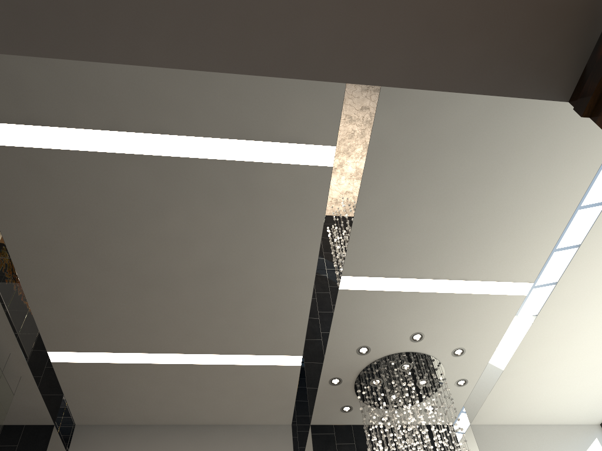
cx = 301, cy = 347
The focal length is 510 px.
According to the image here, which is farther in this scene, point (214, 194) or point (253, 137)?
point (214, 194)

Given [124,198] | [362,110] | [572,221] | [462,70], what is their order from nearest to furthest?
[462,70] < [362,110] < [124,198] < [572,221]

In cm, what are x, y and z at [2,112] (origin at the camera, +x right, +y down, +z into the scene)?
(-248, -195, 420)

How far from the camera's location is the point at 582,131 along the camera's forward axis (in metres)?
4.68

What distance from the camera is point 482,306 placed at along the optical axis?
6271 mm

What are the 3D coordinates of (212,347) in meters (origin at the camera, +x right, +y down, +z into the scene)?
(-1.13, 0.01, 6.48)

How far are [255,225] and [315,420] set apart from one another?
143 inches

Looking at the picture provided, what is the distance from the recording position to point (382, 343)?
6653 mm

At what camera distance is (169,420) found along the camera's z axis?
7.58 metres

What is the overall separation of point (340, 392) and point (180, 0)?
650 cm

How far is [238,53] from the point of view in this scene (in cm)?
117

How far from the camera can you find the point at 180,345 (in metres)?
6.41

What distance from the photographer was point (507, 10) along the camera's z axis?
45.1 inches

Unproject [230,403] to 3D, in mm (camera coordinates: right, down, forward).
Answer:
(-1032, 825, 7383)

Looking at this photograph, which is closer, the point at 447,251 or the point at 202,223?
the point at 202,223

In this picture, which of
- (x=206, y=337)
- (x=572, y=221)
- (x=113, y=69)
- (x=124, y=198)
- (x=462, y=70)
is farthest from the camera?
(x=206, y=337)

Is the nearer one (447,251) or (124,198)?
(124,198)

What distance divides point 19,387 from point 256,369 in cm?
318

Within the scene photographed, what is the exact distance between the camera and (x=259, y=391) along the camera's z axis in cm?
722

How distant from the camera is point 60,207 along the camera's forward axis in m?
4.87

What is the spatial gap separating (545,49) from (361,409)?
605 centimetres

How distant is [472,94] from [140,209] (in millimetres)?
3205

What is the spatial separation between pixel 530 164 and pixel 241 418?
507 centimetres
